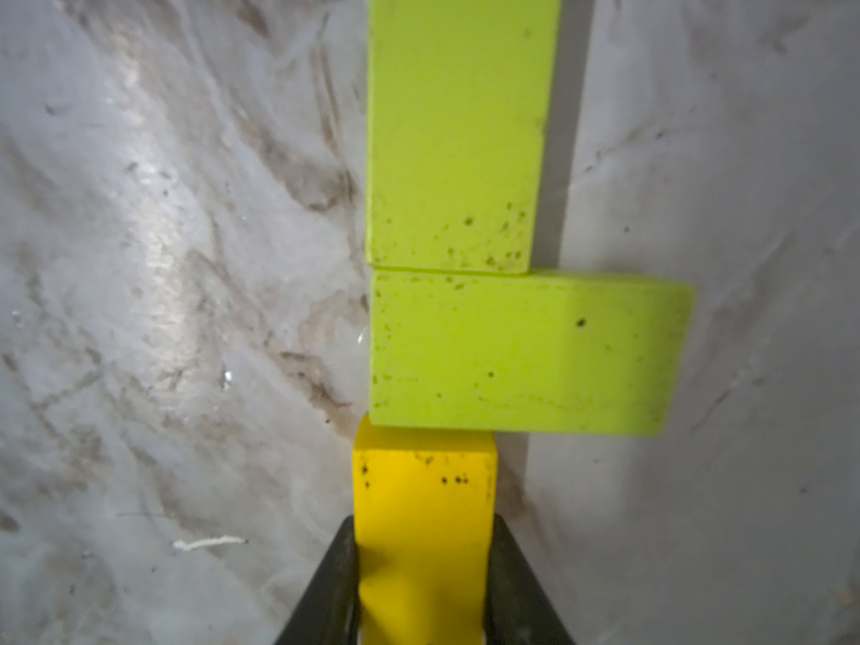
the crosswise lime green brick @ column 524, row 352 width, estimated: 3 cm
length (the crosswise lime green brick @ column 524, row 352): 6 cm
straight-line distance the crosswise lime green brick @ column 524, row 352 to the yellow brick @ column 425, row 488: 3 cm
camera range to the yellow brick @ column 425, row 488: 8 cm
